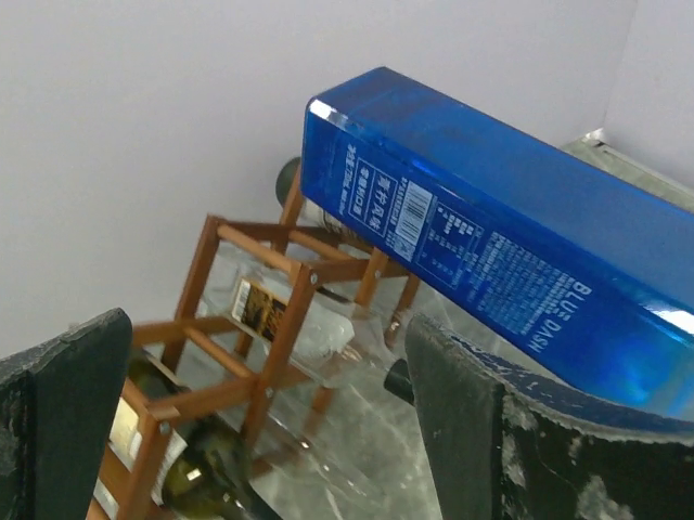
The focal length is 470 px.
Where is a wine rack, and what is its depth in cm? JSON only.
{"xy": [190, 401], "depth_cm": 33.6}
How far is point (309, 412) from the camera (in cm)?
45.7
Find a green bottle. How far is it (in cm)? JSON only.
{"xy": [202, 488], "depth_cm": 34.2}
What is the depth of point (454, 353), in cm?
10.8
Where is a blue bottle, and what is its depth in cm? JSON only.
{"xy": [595, 273], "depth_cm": 16.3}
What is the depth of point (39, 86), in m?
0.46
